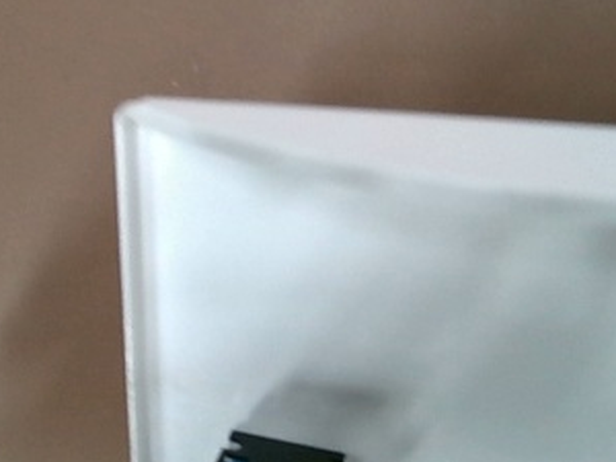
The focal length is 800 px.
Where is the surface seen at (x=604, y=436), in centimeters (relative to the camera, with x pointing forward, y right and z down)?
(20.7, 7.5, 5.2)

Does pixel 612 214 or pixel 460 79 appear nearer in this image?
pixel 612 214

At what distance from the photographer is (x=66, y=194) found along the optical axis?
364 mm

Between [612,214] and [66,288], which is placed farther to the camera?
[66,288]

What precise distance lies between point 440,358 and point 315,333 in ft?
0.108

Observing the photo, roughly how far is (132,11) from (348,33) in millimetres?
91

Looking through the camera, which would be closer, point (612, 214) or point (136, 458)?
point (612, 214)

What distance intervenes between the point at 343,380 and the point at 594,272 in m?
0.070

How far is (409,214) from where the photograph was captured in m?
0.193

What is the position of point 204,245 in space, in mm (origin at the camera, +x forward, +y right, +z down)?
(207, -27, 4)

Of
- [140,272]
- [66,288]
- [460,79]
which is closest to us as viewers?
[140,272]

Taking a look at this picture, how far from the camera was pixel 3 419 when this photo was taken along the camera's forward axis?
1.375 ft

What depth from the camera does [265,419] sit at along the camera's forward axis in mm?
224

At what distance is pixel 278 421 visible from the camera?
224 millimetres

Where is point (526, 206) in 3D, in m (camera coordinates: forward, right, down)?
(0.187, 0.050, -0.006)

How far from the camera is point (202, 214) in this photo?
0.668ft

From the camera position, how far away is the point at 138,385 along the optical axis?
224mm

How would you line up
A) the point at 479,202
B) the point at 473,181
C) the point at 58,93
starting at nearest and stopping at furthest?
the point at 473,181, the point at 479,202, the point at 58,93

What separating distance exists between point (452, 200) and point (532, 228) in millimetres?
19

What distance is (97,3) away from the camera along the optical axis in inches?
12.97

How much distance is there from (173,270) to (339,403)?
5.8cm

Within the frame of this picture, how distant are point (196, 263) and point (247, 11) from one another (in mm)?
150

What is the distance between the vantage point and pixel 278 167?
193 mm
